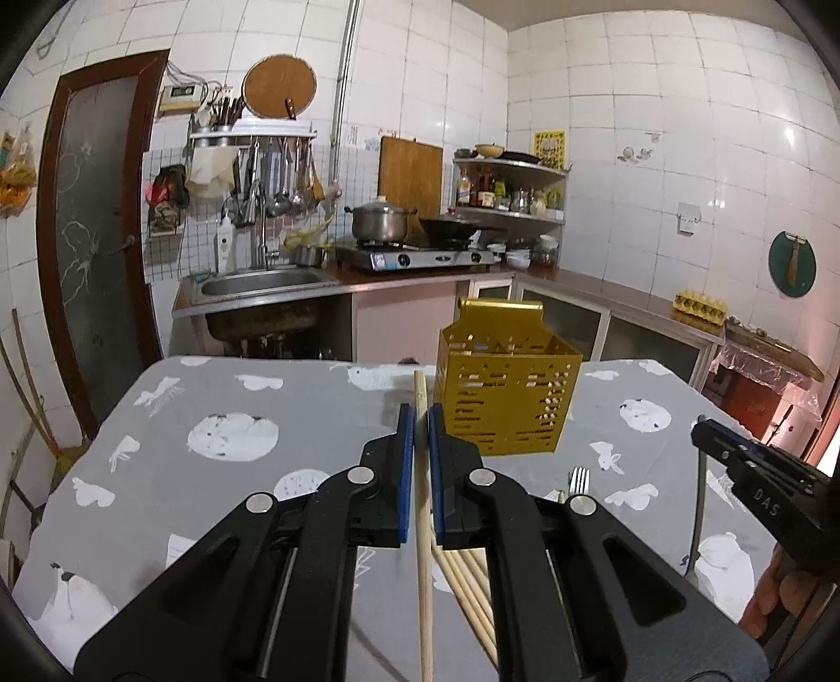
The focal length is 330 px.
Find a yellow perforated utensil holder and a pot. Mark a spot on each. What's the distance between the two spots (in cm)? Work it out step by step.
Yellow perforated utensil holder: pixel (505, 377), depth ≈ 32.3 cm
Pot: pixel (377, 221), depth ≈ 129.7 cm
Offset in the image plane ≈ 58.0 cm
Depth offset = 129.7 - 32.3 = 97.4 cm
Straight-line distance = √(offset in the image plane² + depth offset²) = √(58.0² + 97.4²) = 113.4 cm
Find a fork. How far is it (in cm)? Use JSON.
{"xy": [578, 479], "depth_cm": 31.1}
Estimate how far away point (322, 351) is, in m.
1.44
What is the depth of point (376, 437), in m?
0.37
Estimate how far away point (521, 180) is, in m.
1.91
